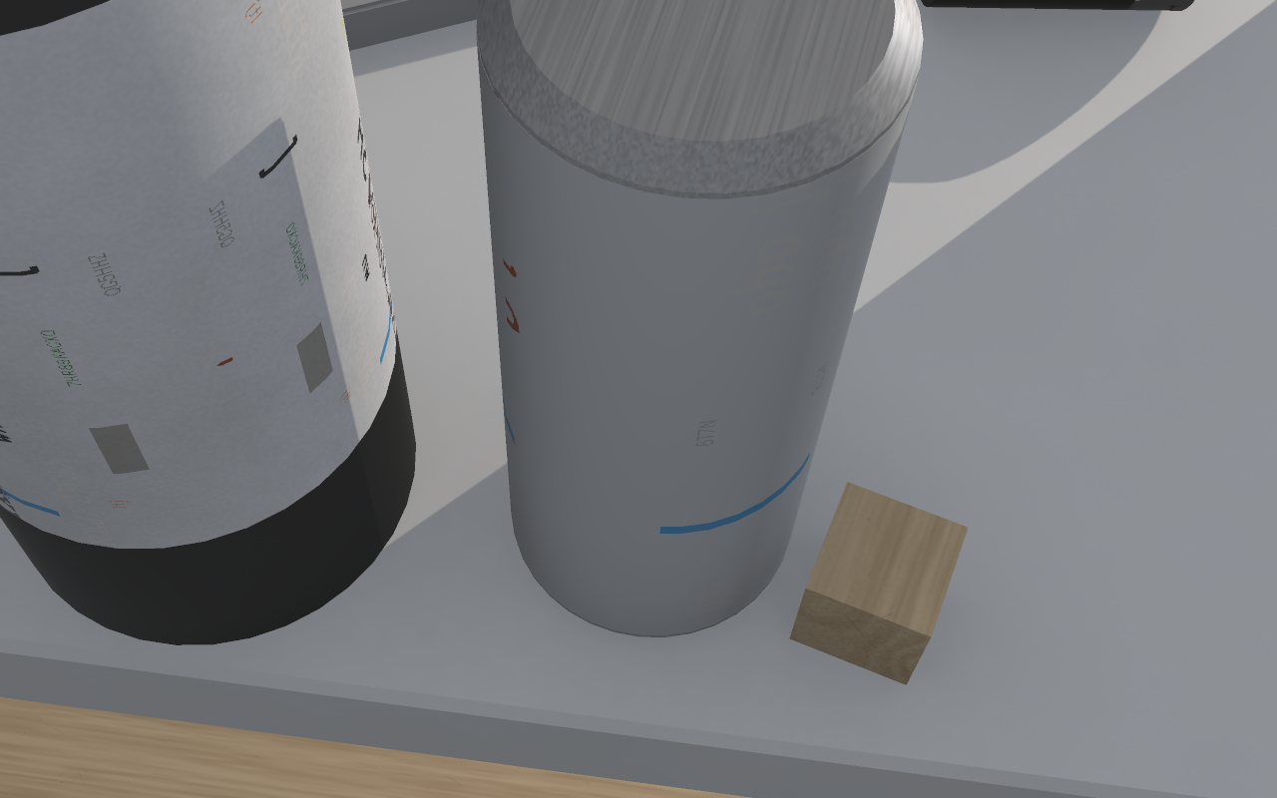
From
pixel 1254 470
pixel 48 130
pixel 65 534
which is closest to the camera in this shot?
pixel 48 130

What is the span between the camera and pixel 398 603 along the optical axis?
281mm

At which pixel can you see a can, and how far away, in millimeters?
[677, 277], 181 millimeters

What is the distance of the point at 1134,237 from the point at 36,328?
0.233 meters

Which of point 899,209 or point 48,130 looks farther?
point 899,209

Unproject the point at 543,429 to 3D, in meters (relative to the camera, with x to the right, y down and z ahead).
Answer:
(-0.014, 0.005, 0.228)

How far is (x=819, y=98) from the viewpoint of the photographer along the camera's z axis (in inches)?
6.71

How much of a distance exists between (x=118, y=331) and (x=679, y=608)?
112 millimetres

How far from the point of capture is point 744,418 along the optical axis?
0.698 feet

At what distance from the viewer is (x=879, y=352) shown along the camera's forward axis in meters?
0.314

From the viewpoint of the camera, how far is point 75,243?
0.177 metres

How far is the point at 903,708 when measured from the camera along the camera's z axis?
275mm

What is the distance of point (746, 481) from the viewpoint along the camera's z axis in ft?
0.756

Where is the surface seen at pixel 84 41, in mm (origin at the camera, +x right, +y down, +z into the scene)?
(-56, -36, 154)

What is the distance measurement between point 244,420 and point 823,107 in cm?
9.9

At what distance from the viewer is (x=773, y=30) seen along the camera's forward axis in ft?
0.576

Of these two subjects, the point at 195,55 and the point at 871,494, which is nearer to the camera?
the point at 195,55
